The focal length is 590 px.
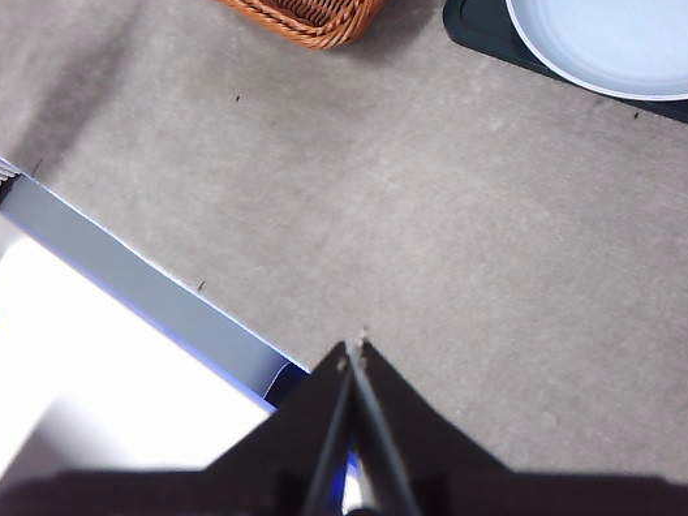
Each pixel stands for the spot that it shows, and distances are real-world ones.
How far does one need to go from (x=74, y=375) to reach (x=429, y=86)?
15.12 inches

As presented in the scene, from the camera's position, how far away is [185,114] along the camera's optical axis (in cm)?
50.5

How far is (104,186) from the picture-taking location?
51.8cm

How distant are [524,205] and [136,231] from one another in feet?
1.028

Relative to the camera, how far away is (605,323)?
35.3 centimetres

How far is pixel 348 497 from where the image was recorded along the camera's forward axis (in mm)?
228

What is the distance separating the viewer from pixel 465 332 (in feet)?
1.250

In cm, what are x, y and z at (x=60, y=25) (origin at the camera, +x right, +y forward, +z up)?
(-28.1, 58.6, 23.2)

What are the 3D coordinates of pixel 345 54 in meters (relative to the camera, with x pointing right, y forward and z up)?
(0.002, 0.461, 0.161)

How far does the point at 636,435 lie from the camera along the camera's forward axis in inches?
13.17

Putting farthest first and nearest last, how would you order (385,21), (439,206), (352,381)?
(385,21)
(439,206)
(352,381)

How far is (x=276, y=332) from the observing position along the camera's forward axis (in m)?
0.430

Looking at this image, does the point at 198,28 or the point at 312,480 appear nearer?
the point at 312,480

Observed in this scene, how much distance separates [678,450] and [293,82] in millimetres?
366

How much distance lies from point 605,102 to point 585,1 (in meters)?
0.073

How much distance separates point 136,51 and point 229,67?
107mm

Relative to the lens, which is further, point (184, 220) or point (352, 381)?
point (184, 220)

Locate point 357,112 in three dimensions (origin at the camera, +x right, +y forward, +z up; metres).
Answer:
(0.010, 0.446, 0.111)

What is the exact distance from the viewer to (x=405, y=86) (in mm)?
436

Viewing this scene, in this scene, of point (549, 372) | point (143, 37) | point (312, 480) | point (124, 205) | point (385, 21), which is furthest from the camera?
point (143, 37)

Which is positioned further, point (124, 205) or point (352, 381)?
point (124, 205)

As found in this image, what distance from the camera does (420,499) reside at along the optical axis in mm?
70

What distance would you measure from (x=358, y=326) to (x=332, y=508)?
1.013 ft
